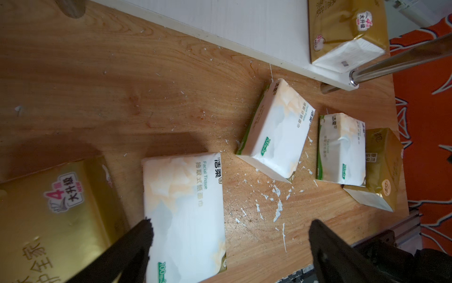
Question: If someone slid the white tissue pack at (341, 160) over to the gold box at (63, 220), would it travel up or down in the frame?
Answer: down

Question: What horizontal direction, left or right, takes the white tissue pack to the gold box at (63, 220) in this picture?
Answer: left

Question: Toward which side of the frame must the white box at (182, 181) be moved to get to the white tissue pack? Say left or right.
Answer: right

Question: Tell me: is the white box at (182, 181) closer to or farther from the camera than the gold box at (63, 220)?
Answer: farther

Question: The gold box at (63, 220) is fixed in place. Closer to the camera or farther from it: which way does the white tissue pack have to go to reach it?
Answer: closer

